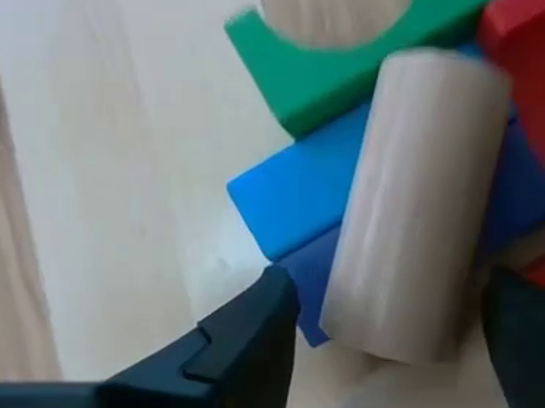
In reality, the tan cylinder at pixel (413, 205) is 2.8 centimetres wide.
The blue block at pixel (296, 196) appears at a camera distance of 12.1 centimetres.
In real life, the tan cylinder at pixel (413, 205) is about 6.1 centimetres long.
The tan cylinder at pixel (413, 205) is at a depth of 9.3 centimetres.
